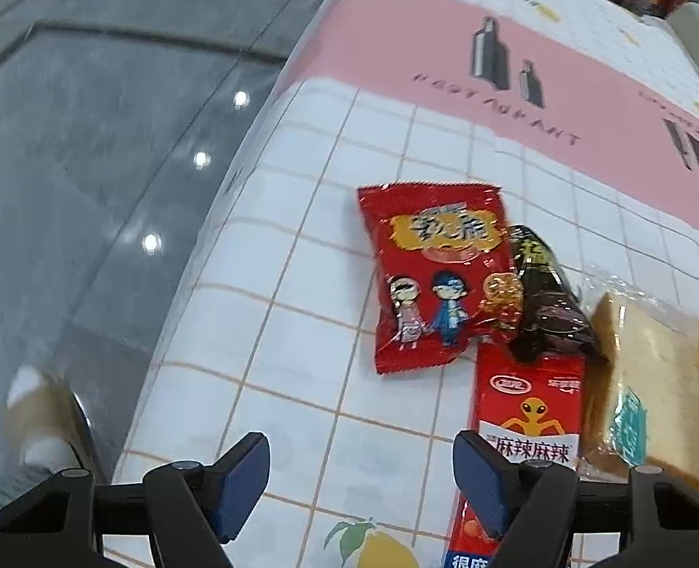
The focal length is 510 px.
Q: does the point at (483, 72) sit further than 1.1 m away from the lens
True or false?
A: False
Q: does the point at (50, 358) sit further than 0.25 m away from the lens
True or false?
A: True
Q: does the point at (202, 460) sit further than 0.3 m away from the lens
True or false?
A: False
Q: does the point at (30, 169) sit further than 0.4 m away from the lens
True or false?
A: True
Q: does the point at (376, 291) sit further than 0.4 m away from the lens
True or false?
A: False
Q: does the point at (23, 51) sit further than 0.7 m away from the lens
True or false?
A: True
